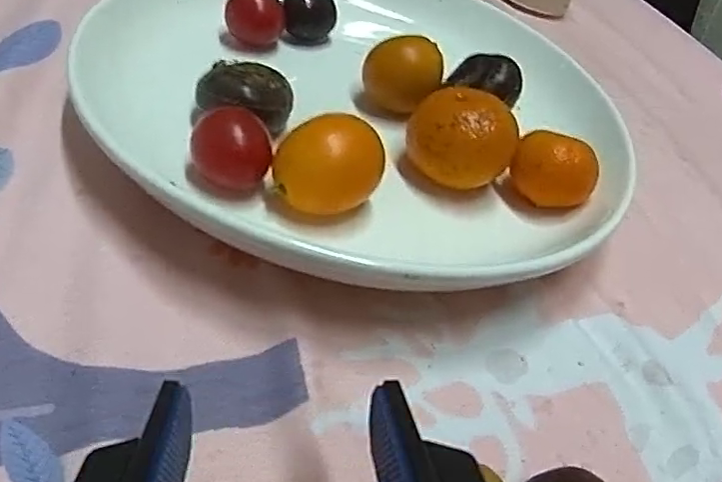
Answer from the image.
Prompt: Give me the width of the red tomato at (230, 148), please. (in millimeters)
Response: About 29 millimeters.

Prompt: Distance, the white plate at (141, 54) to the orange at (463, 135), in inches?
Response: About 6 inches.

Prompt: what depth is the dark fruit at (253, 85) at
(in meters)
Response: About 0.23 meters.

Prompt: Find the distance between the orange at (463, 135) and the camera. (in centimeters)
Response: About 22 centimeters.

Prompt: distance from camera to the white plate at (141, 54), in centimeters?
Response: About 28 centimeters.

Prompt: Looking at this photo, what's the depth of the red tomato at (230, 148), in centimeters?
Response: About 21 centimeters.

